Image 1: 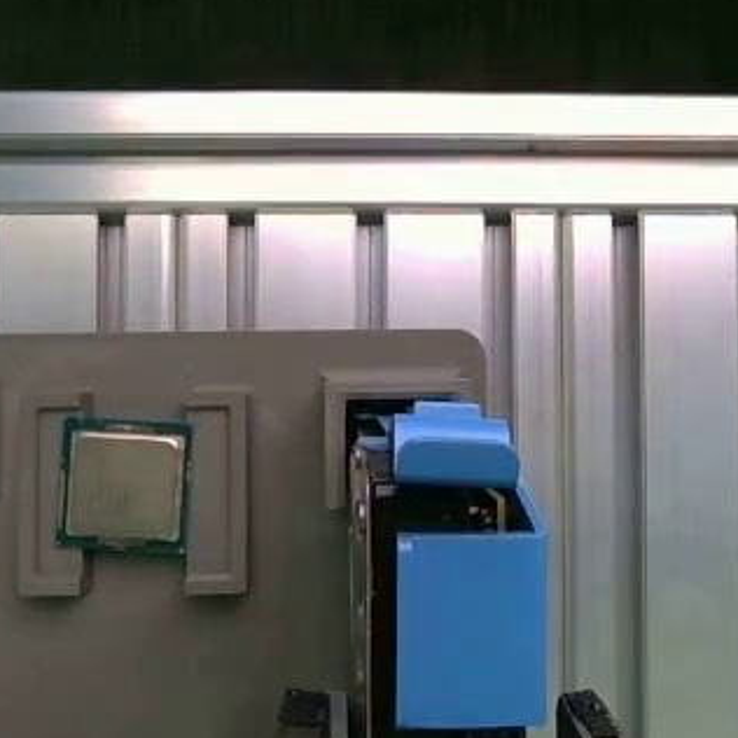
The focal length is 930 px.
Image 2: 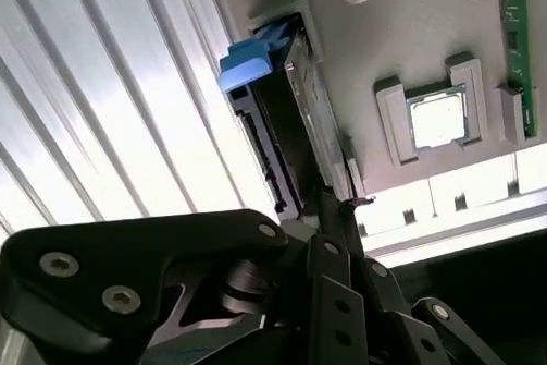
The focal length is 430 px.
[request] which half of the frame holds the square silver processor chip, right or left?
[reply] right
